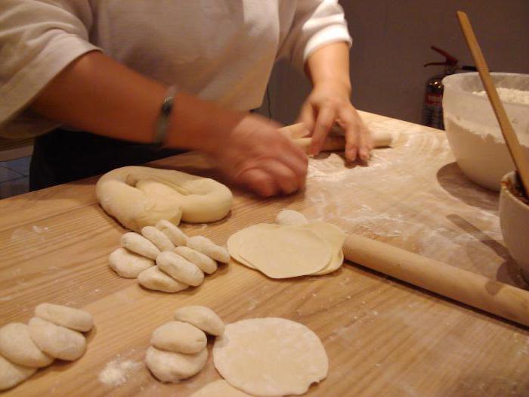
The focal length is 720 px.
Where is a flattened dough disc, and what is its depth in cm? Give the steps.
Pixel: (286, 252)
Edges: (239, 251), (332, 253)
Size in pixels = √((332 - 239)² + (253 - 251)²) = 93 px
Real size ≈ 12.9 cm
Distance = focal length × real size / size in pixels = 720 × 12.9 / 93 = 99.9 cm
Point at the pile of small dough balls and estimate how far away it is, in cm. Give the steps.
Pixel: (166, 258)
Edges: (110, 256), (228, 259)
Size in pixels = √((228 - 110)² + (259 - 256)²) = 118 px
Real size ≈ 15.6 cm
Distance = focal length × real size / size in pixels = 720 × 15.6 / 118 = 95.2 cm
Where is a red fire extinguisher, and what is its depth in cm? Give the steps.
Pixel: (438, 89)
Edges: (428, 125), (449, 54)
Size in pixels = √((449 - 428)² + (125 - 54)²) = 74 px
Real size ≈ 24.4 cm
Distance = focal length × real size / size in pixels = 720 × 24.4 / 74 = 237.4 cm
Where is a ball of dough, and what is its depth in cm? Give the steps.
Pixel: (161, 196)
Edges: (96, 192), (230, 201)
Size in pixels = √((230 - 96)² + (201 - 192)²) = 134 px
Real size ≈ 19.9 cm
Distance = focal length × real size / size in pixels = 720 × 19.9 / 134 = 106.9 cm
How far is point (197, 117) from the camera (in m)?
1.138
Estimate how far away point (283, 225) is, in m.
1.072
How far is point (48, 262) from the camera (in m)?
0.958
